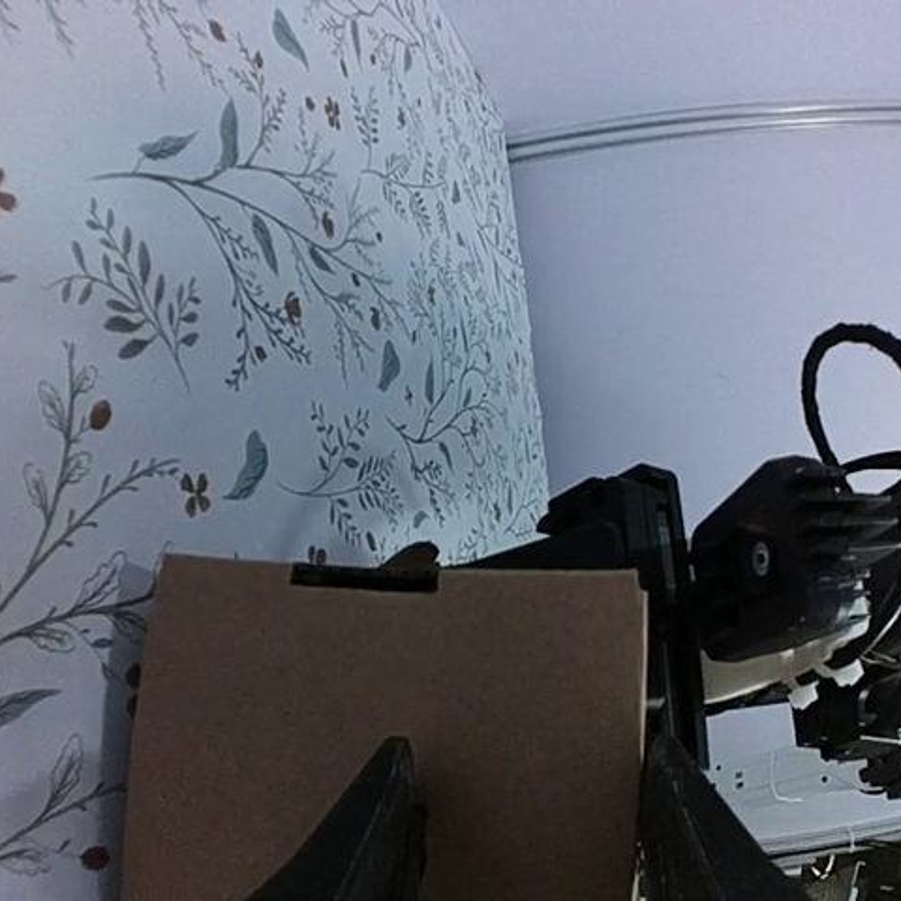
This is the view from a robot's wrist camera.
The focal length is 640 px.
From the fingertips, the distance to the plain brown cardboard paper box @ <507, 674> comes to 17 millimeters.
